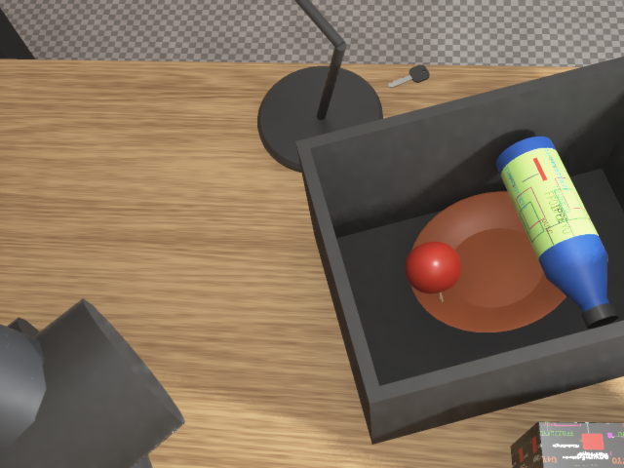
Q: Please estimate how far the plate at (488, 267) lies from the bottle at (558, 226).
A: 11.9 centimeters
Q: what is distance between the surface at (136, 258) and the key at (413, 76)
A: 44.3 centimeters
Q: the depth at the bottle at (558, 226)?
A: 68.4 centimeters
Q: what's the real distance the surface at (230, 383) to the surface at (325, 222)
A: 27.0 centimeters
Q: Depth to the plate at (488, 267), please.
A: 78.6 centimeters
